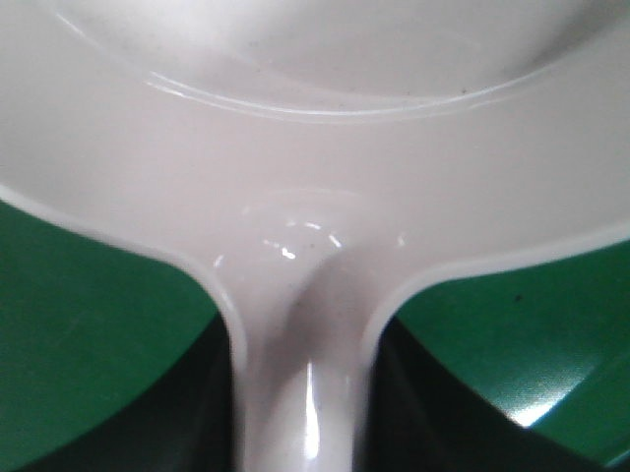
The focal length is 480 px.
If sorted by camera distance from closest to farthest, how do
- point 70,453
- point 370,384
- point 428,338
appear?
point 70,453 < point 370,384 < point 428,338

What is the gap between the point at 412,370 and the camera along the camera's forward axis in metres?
0.082

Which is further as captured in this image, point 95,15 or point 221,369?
point 95,15

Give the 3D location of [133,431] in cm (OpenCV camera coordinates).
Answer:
(-2.2, 2.9, 6.5)

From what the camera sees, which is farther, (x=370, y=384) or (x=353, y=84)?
(x=353, y=84)

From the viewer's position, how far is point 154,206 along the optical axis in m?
0.114

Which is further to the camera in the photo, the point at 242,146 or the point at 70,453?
the point at 242,146

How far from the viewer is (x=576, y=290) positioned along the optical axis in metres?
0.174

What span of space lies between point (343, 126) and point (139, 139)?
0.160 ft

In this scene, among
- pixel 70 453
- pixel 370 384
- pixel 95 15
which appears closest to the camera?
pixel 70 453

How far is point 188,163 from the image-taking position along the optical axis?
0.381 ft

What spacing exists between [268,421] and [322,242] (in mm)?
48

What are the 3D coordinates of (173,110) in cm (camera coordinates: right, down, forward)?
(-3.1, -2.5, 11.9)

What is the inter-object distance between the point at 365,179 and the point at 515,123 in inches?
1.42

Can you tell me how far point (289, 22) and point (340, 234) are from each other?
0.050 m

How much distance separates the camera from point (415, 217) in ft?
0.365

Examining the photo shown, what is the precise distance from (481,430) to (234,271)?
6.3 cm

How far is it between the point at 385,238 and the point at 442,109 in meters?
0.035

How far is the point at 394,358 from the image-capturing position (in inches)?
3.44

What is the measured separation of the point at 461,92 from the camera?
0.115 m

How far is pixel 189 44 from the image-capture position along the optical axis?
4.54 inches

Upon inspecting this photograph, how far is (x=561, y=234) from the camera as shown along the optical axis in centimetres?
12.7

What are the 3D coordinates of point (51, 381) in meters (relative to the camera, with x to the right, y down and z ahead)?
(-0.113, 0.076, 0.223)
